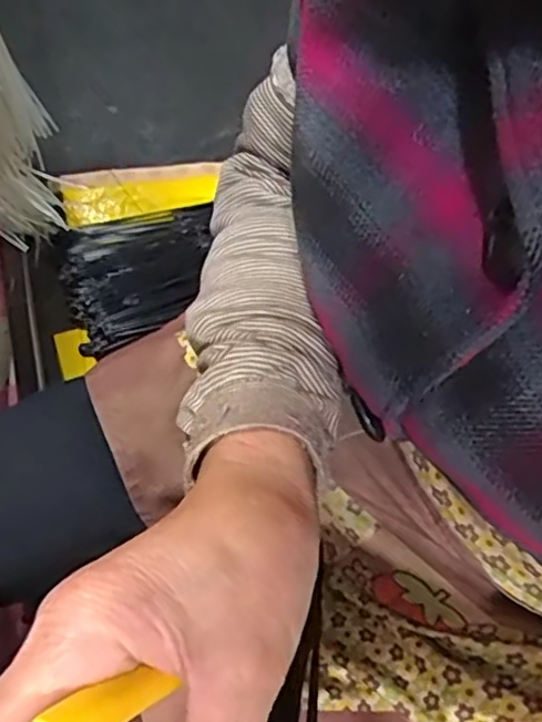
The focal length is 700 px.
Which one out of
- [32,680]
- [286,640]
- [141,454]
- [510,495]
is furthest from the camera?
[141,454]

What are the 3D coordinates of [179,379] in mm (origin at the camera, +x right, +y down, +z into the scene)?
(-62, 12, 465)

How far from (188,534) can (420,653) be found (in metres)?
0.234

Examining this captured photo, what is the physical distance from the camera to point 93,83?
1405 millimetres

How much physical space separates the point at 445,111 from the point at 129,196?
3.471ft

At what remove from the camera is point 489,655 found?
379 millimetres

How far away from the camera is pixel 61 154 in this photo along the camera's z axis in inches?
51.15

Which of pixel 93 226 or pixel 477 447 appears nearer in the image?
pixel 477 447

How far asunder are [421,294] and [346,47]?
0.282ft

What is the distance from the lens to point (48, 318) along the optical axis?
1312 millimetres

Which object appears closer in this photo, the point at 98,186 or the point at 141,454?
the point at 141,454

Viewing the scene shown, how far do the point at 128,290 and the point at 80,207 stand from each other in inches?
8.68

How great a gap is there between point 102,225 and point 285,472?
111.0cm

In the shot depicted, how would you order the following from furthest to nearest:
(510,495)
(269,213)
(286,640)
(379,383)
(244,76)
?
(244,76), (269,213), (379,383), (510,495), (286,640)

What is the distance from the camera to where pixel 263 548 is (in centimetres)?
21.0

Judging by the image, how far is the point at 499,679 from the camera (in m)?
0.387

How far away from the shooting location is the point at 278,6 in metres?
1.729

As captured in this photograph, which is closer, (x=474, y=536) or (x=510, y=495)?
(x=510, y=495)

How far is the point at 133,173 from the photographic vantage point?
1243 mm

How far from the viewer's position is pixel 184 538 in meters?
0.206

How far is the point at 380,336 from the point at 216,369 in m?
0.063

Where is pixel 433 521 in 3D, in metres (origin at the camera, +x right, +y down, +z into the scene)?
(0.083, 0.083, 0.367)

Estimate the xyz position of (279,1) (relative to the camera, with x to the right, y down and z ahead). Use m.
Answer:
(0.018, -0.871, 1.732)
